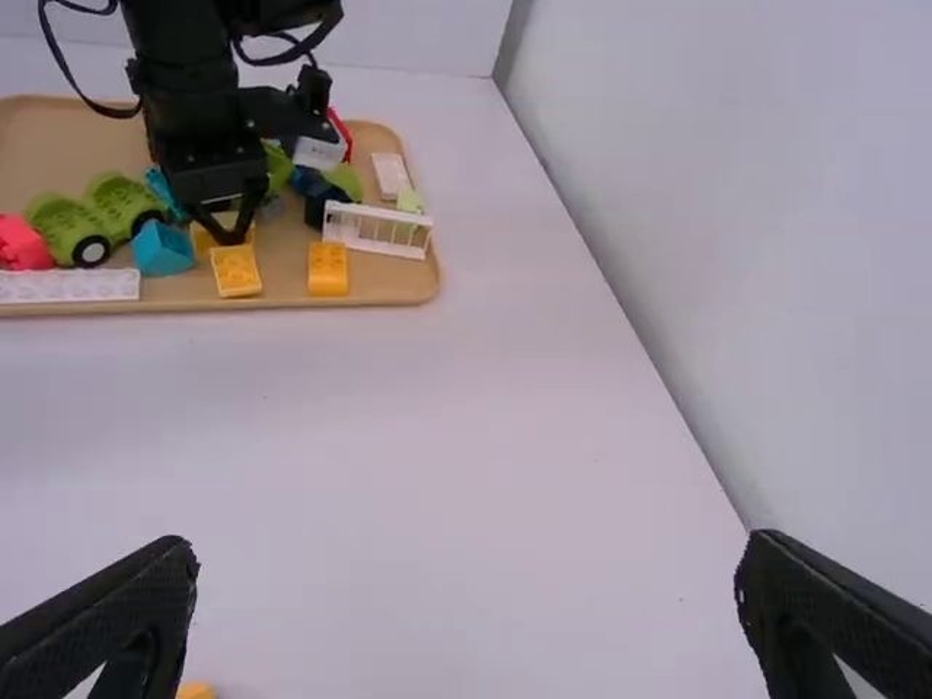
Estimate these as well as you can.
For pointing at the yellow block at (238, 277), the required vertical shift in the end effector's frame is down.
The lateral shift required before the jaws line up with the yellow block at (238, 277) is 18 cm to the left.
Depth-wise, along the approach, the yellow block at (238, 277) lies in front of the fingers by 36 cm.
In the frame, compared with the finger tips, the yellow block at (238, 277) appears higher.
